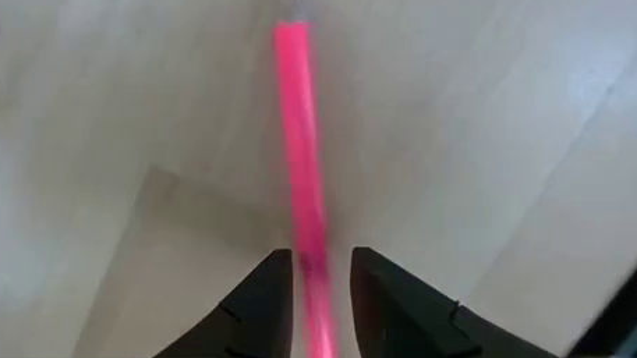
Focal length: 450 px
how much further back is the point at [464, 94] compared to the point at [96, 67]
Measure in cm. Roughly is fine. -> Approx. 2 centimeters
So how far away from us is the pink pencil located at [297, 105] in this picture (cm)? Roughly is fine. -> Approx. 10 centimeters
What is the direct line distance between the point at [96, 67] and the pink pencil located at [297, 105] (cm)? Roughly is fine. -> Approx. 4 centimeters
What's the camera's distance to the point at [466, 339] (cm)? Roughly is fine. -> Approx. 6 centimeters
